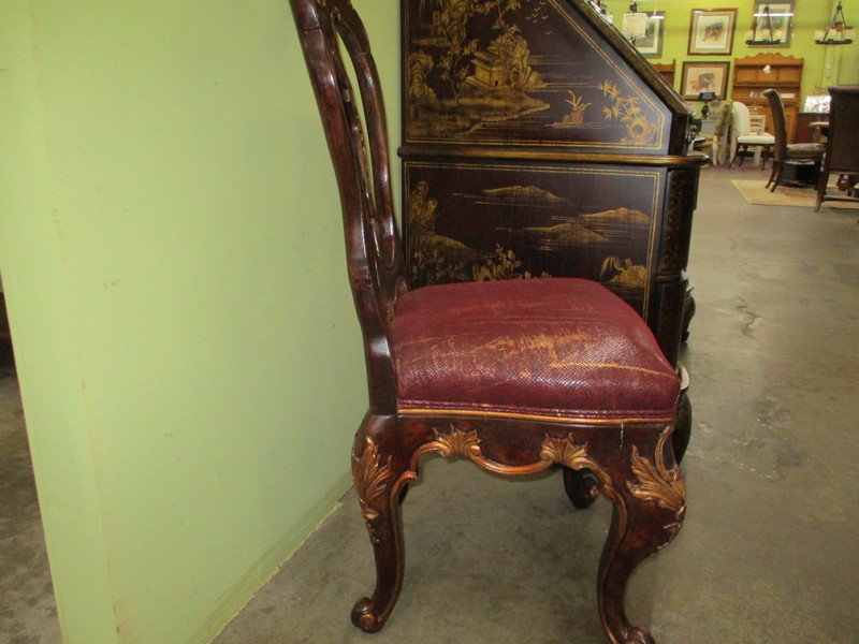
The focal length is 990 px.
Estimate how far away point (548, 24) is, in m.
1.97
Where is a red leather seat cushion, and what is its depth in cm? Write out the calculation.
Pixel: (529, 351)
Opposite edges: (392, 336), (675, 372)
Size in the image = sqrt((675 - 392)^2 + (372 - 336)^2) = 285 px
Physical size ≈ 49.5 cm
Depth = focal length * physical size / size in the image = 990 * 49.5 / 285 = 171.9 cm
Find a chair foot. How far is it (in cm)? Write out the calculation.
Pixel: (380, 528)
Opposite edges: (365, 434), (380, 629)
Size in the image = sqrt((380 - 365)^2 + (629 - 434)^2) = 196 px
Physical size ≈ 34.9 cm
Depth = focal length * physical size / size in the image = 990 * 34.9 / 196 = 176.3 cm
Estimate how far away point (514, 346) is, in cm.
170.9
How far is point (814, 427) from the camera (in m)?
2.31
